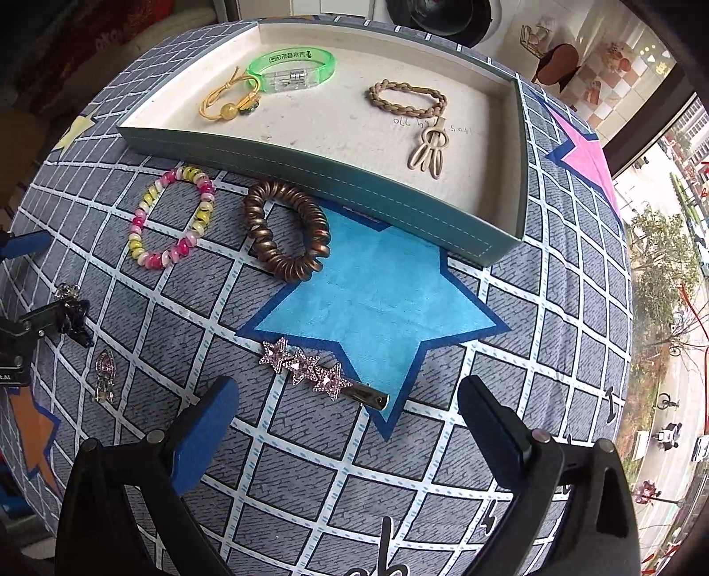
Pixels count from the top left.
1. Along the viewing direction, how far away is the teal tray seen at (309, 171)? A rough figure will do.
0.12 meters
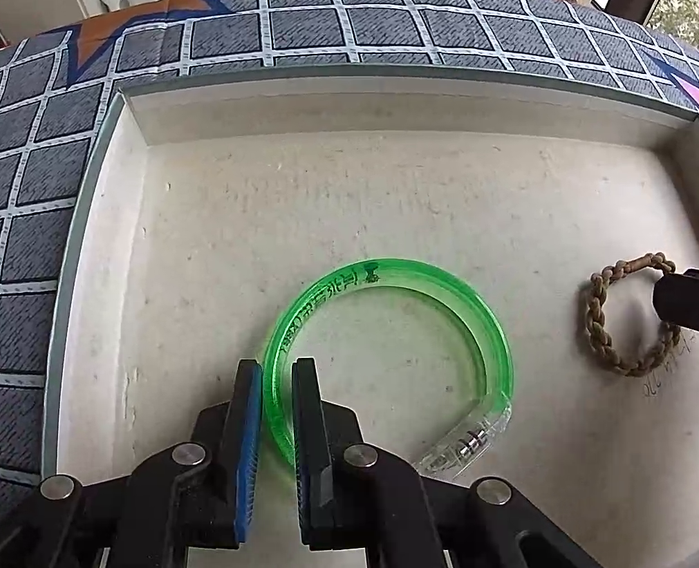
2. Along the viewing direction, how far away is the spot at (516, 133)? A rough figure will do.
0.18 meters
